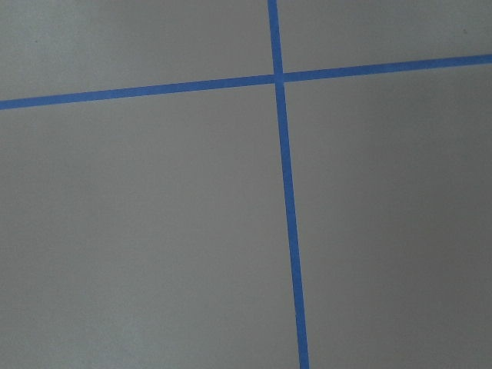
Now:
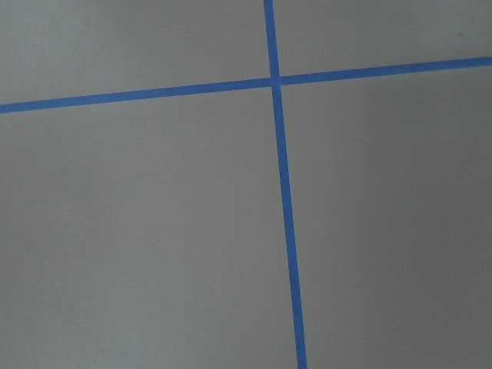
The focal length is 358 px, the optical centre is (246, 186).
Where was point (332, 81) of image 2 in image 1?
[336, 78]
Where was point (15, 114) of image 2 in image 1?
[17, 110]
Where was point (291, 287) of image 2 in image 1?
[294, 285]
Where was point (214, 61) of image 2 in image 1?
[217, 58]
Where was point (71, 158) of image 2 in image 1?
[73, 155]
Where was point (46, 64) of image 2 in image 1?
[48, 60]
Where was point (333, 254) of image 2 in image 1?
[336, 253]
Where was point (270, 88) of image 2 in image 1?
[273, 85]
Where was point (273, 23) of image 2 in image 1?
[276, 19]
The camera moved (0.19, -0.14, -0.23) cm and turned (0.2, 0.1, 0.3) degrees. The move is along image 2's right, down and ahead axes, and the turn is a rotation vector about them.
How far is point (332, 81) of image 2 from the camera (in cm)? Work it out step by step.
Same point in image 1: (336, 78)
Lens distortion: small
Corrected for the turn = (336, 78) rotated by (-0.2, -0.1, -0.3) degrees = (335, 79)
Disparity in x = 335 - 332 = 3 px, too small to triangulate
Depth by eye: about 38.8 cm
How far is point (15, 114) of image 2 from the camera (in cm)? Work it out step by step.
Same point in image 1: (17, 110)
Lens distortion: small
Corrected for the turn = (17, 110) rotated by (-0.2, -0.1, -0.3) degrees = (16, 112)
Disparity in y = 112 - 114 = -2 px, too small to triangulate
Depth by eye: about 40.0 cm
